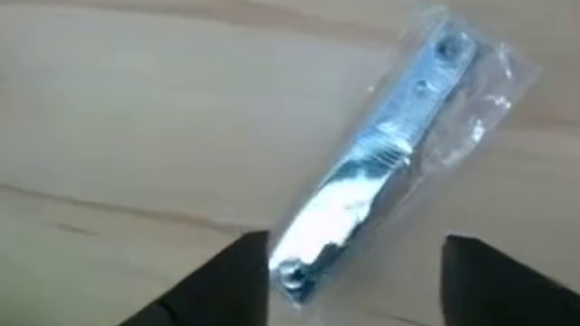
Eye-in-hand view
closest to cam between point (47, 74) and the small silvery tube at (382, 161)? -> The small silvery tube at (382, 161).
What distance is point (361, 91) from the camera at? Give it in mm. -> 152 mm.
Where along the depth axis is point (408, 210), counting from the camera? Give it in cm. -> 14.7 cm.
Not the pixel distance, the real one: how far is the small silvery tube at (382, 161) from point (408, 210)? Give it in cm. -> 1.5 cm.
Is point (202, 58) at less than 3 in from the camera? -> No.
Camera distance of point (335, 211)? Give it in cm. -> 15.0 cm.
